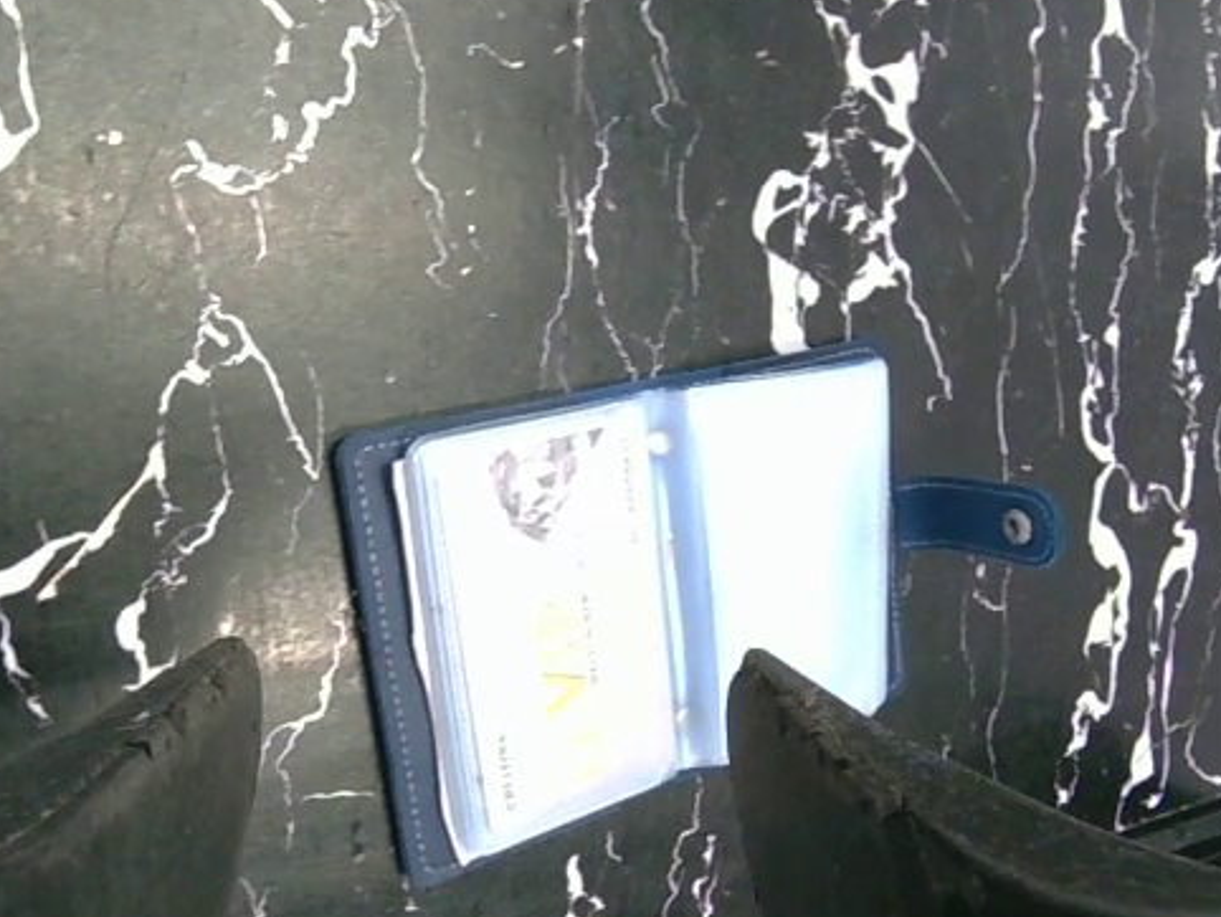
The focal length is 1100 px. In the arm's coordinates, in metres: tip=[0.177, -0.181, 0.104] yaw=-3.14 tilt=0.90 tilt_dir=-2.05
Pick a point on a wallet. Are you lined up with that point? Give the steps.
Wallet: pixel (626, 530)
Spot straight below the gripper: (276, 583)
Error right in the image ≈ 0.079 m
Error up in the image ≈ 0.009 m
Image right, in the arm's axes = (cos(yaw), sin(yaw)) = (cos(-3.14), sin(-3.14)) = (-1.000, -0.002)
Image up, in the arm's axes = (-sin(yaw), cos(yaw)) = (0.002, -1.000)
Move = error right · image right + error up · image up = 0.079 · (-1.000, -0.002) + 0.009 · (0.002, -1.000) = (-0.079, -0.009) m
Target = tip + move = (0.177, -0.181) + (-0.079, -0.009) = (0.098, -0.190) m
Length of the move = √((-0.079)² + (-0.009)²) = 0.080 m
Lined up (within 0.02 m)? 0.080 ≥ 0.02, so no
